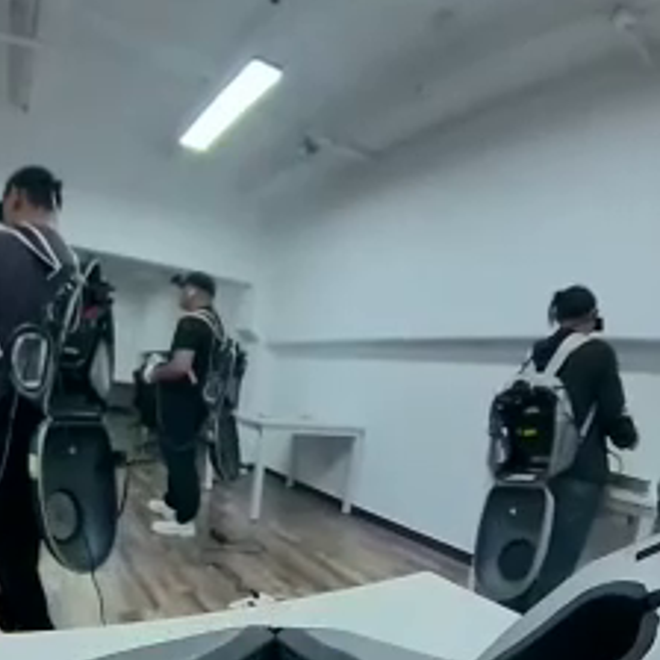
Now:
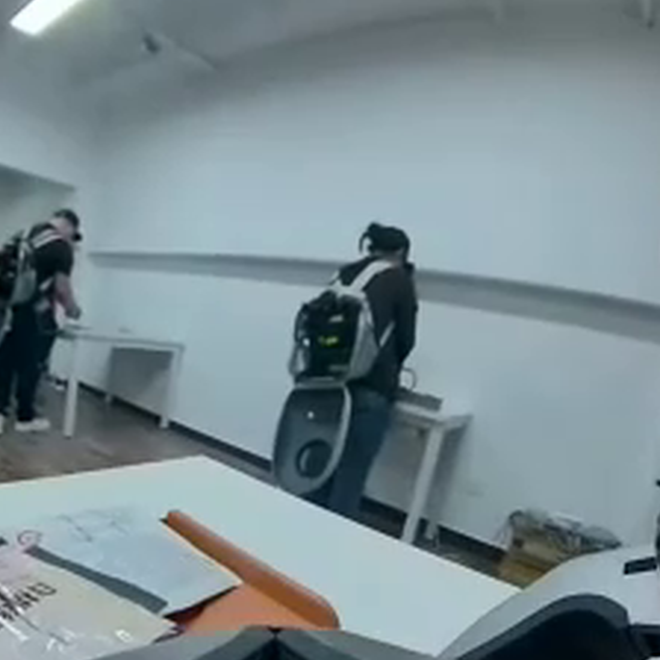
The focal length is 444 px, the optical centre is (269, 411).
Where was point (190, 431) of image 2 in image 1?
[371, 516]
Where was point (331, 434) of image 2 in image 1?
[534, 534]
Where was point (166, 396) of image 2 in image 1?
[348, 480]
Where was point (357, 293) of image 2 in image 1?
[552, 380]
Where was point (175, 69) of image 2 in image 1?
[335, 164]
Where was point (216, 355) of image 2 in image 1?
[398, 438]
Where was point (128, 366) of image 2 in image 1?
[309, 452]
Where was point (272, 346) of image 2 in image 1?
[465, 437]
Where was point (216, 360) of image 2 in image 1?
[398, 445]
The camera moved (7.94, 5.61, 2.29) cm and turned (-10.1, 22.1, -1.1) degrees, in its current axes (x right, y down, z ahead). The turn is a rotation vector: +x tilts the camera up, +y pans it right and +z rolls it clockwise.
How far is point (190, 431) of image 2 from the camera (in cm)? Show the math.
Same point in image 1: (371, 516)
Lens distortion: small
Corrected for the turn = (371, 516) rotated by (10.1, -22.1, 1.1) degrees = (195, 434)
Parallax in x = 195 − 190 = 5 px, too small to triangulate
Depth by eye ≈ 356.1 cm
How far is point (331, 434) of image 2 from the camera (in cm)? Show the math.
Same point in image 1: (534, 534)
Lens distortion: too large to triangulate
Depth by eye ≈ 172.0 cm
